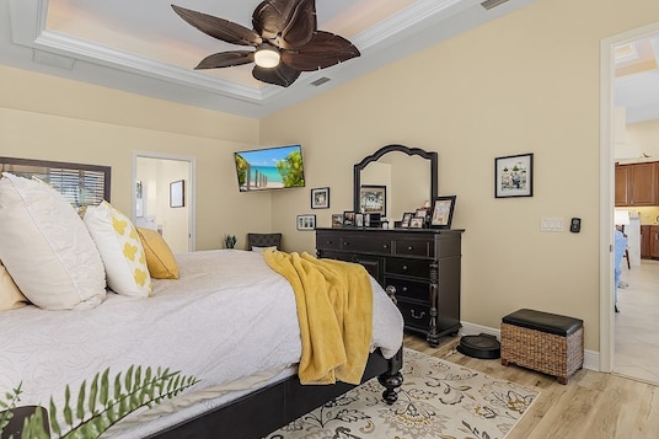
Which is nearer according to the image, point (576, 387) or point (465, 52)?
point (576, 387)

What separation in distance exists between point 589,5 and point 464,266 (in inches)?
93.1

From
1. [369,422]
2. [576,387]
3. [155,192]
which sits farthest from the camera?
[155,192]

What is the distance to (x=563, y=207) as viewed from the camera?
3.11 metres

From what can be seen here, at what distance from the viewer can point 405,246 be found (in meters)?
3.60

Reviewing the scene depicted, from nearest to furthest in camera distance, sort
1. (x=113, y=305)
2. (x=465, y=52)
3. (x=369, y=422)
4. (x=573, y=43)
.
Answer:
(x=113, y=305)
(x=369, y=422)
(x=573, y=43)
(x=465, y=52)

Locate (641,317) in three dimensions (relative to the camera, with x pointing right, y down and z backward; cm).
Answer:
(339, 108, -419)

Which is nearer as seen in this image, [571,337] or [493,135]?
[571,337]

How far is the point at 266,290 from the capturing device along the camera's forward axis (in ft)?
5.49

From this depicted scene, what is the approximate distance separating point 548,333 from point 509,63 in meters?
2.34

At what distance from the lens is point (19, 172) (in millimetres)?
3986

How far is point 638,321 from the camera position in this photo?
4061mm

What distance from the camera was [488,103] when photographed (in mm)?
3543

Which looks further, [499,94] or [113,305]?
[499,94]

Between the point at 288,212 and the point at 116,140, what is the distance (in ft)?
8.62

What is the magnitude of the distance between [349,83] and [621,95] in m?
5.08

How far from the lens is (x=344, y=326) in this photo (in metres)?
1.90

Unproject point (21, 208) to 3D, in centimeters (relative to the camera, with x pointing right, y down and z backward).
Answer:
(-108, -4, -121)

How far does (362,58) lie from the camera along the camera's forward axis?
4.19 m

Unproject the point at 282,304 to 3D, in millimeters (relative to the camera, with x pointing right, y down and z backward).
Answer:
(-225, 398, -1684)

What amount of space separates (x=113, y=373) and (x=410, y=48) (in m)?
4.01

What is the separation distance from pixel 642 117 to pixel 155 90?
31.8 ft

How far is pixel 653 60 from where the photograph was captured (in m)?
5.01
